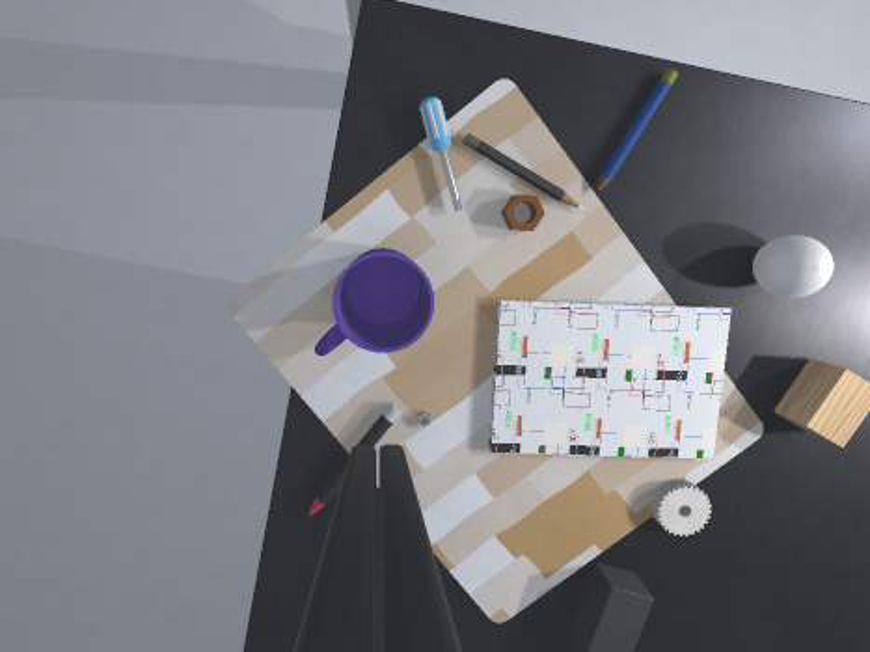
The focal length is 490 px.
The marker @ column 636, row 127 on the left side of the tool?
No.

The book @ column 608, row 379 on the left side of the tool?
No.

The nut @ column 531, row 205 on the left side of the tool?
No.

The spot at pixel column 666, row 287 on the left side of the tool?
No.

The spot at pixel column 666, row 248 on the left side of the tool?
No.

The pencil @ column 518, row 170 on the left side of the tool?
No.

